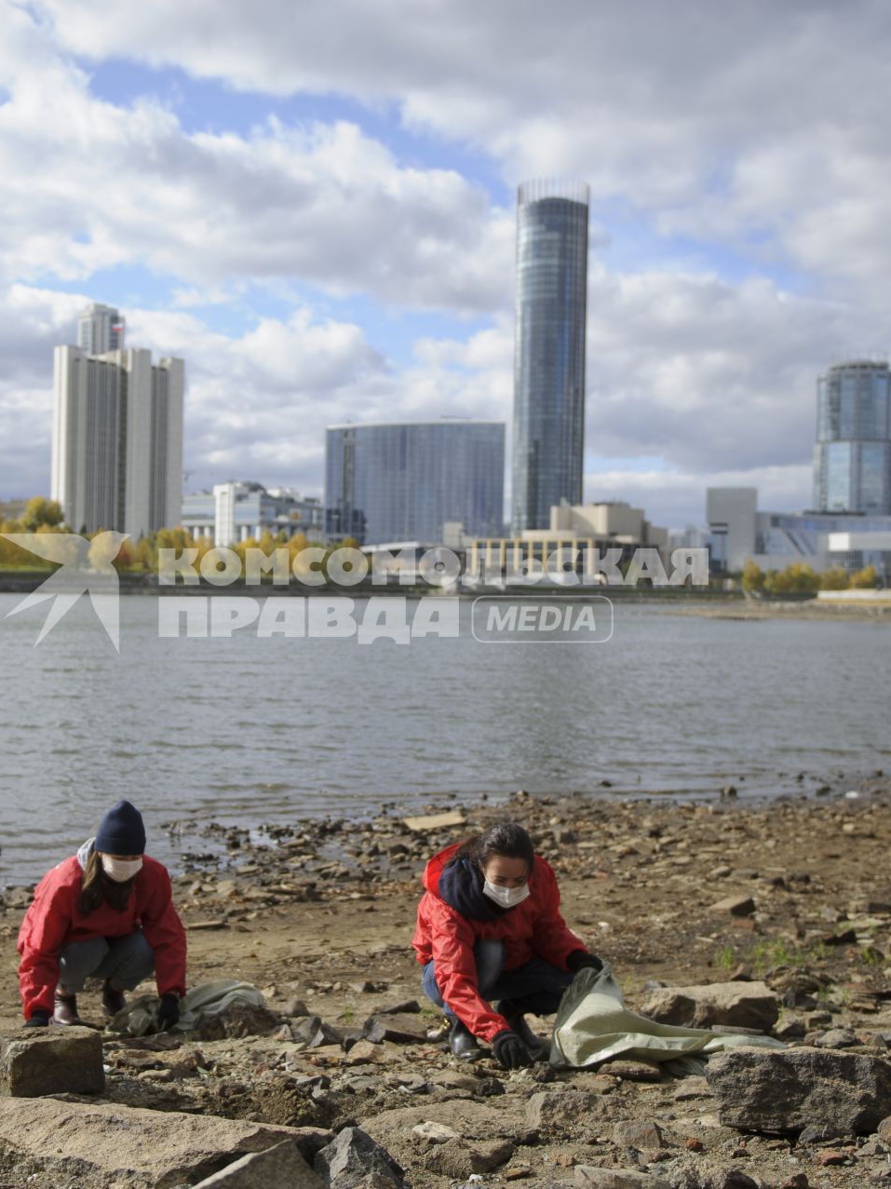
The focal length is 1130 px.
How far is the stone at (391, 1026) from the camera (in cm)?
650.4
